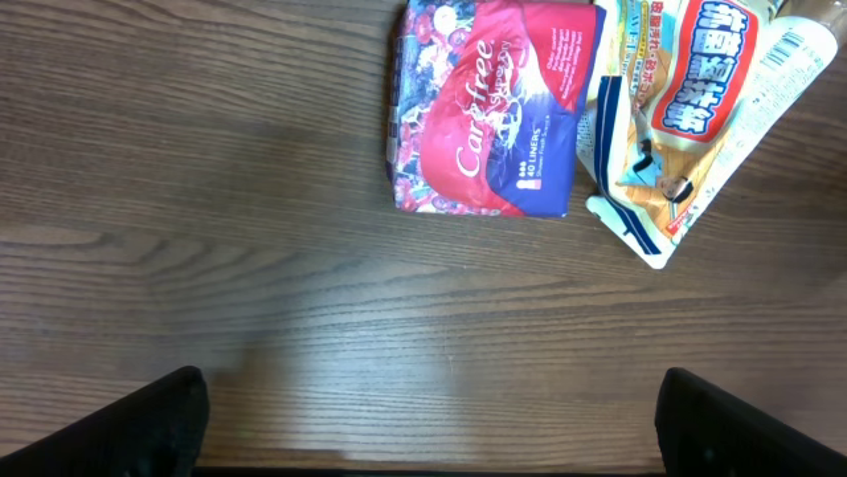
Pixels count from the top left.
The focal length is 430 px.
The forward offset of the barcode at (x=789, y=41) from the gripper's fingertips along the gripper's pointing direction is 24 centimetres.
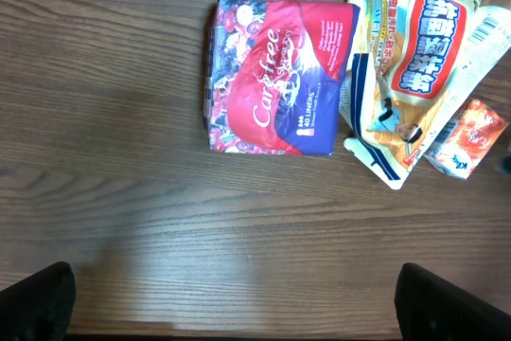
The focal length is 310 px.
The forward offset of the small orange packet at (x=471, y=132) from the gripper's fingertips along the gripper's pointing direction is 24 centimetres.
